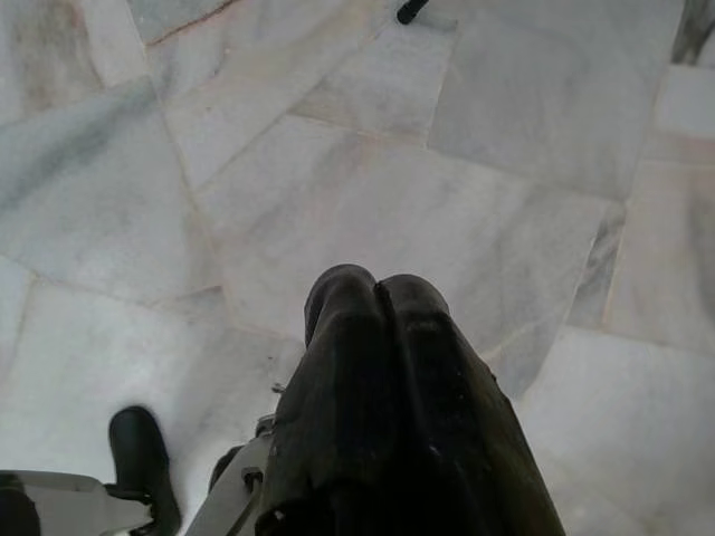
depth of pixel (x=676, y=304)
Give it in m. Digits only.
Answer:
0.663
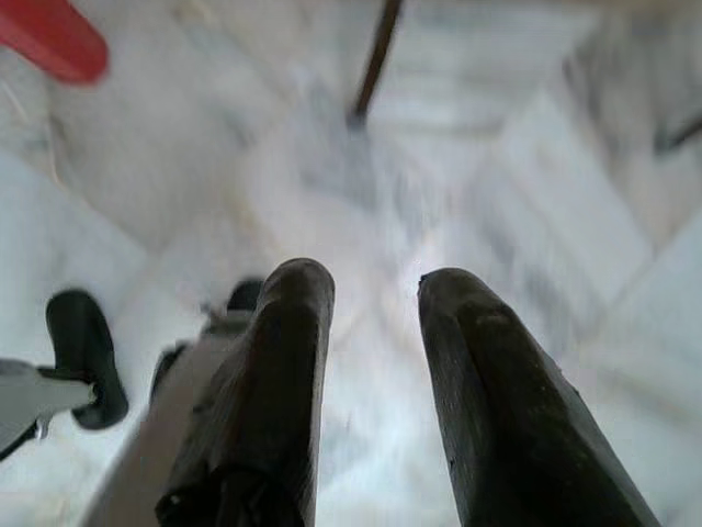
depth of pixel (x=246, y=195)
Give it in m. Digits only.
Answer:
0.619
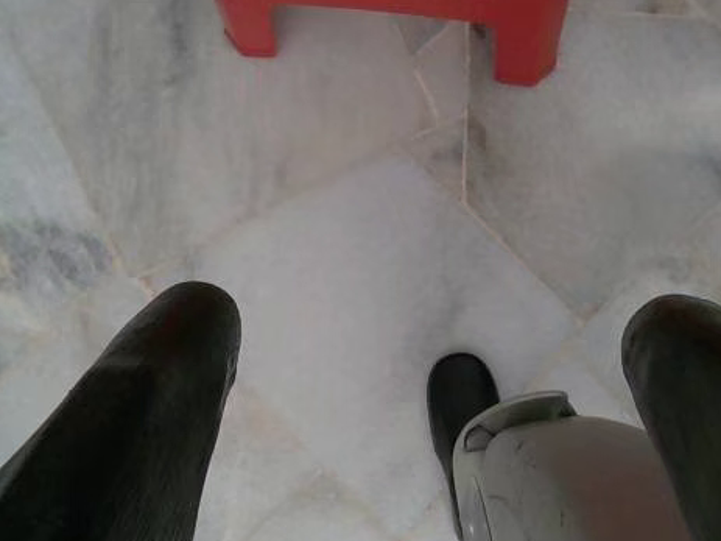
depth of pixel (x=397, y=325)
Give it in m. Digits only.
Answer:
0.636
